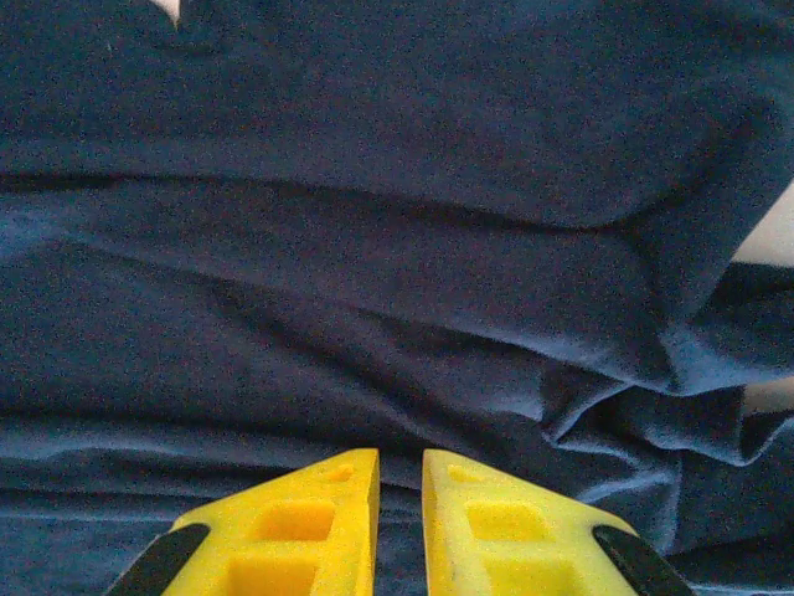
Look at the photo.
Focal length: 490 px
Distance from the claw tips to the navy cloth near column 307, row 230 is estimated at 4.7 in.
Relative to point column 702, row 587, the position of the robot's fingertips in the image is higher.
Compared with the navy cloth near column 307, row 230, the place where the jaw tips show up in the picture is lower.
